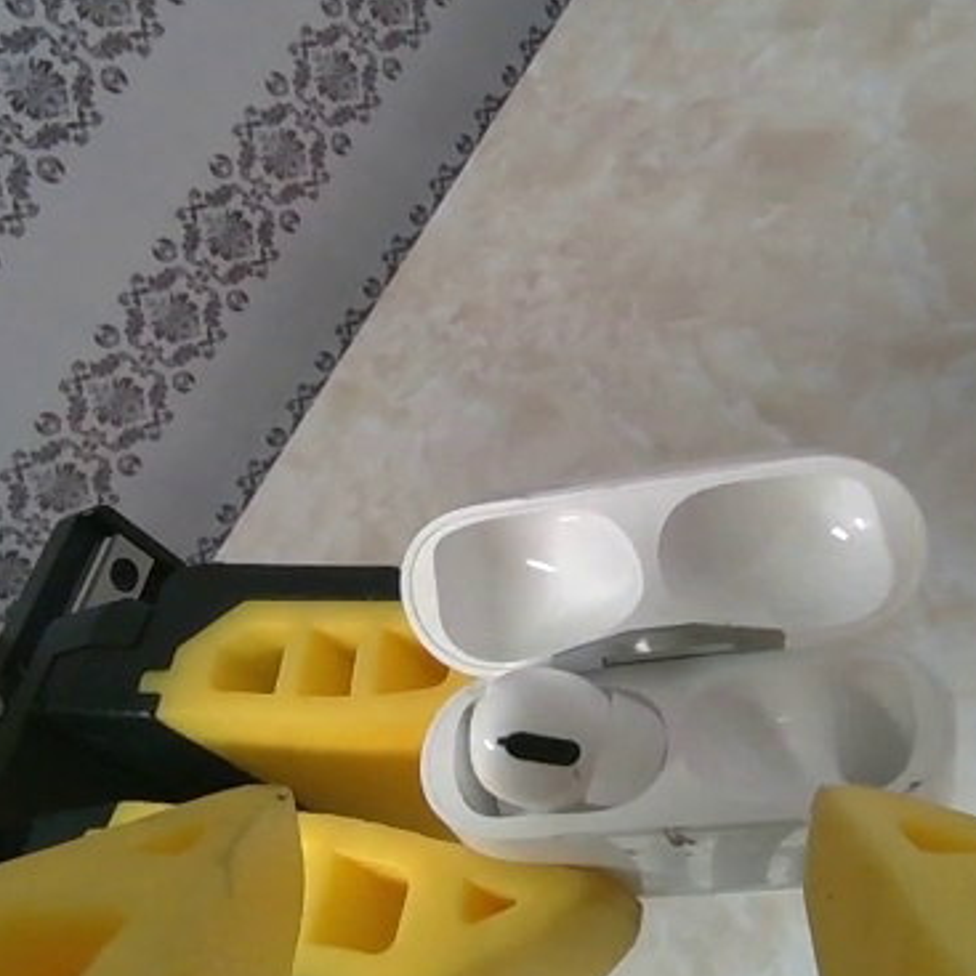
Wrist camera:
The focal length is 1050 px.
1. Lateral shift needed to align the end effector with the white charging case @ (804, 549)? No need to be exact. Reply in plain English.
Compared with the fingertips, the white charging case sits off to the side by 3 centimeters right.
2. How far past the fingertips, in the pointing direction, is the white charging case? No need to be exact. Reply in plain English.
The axial distance from the jaws to the white charging case is 3 centimeters.
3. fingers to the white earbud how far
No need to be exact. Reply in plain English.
Distance from the fingertips to the white earbud: 2 centimeters.
